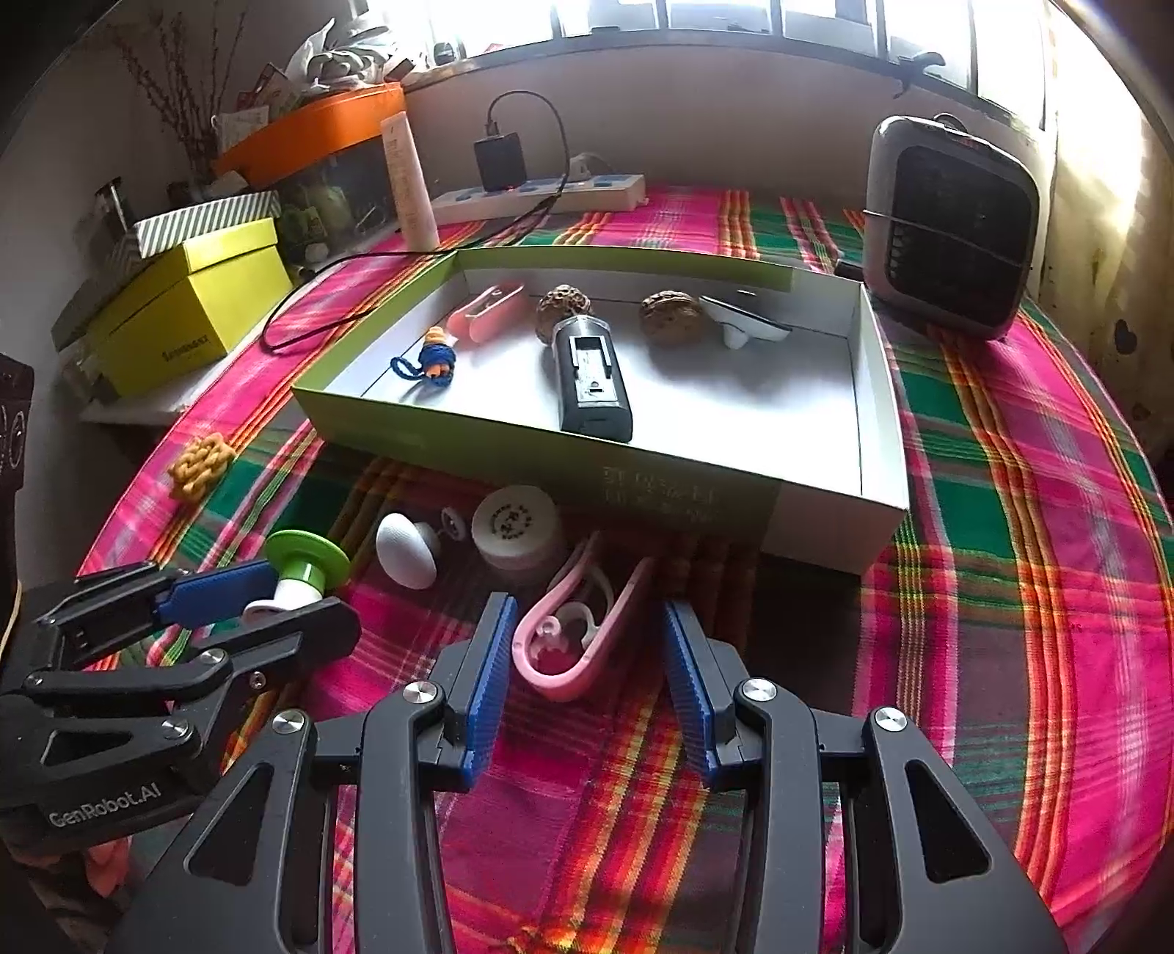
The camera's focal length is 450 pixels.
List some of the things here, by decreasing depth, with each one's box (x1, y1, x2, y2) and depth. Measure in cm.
- white power strip: [431, 174, 646, 225], 36.6 cm
- pink plastic clip: [445, 282, 531, 343], 22.7 cm
- blue hair tie: [390, 327, 456, 387], 20.5 cm
- black handheld device: [552, 315, 633, 443], 16.1 cm
- white round container: [472, 485, 567, 586], 13.1 cm
- white plastic knob: [376, 513, 440, 590], 12.8 cm
- pink plastic clip: [512, 532, 655, 702], 11.2 cm

